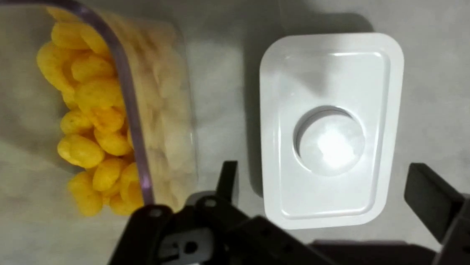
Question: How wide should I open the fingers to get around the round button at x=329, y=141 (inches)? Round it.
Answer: Looks like 2 inches.

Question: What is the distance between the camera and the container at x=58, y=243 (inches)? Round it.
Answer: About 12 inches.

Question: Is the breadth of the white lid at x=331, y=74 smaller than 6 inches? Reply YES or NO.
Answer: YES

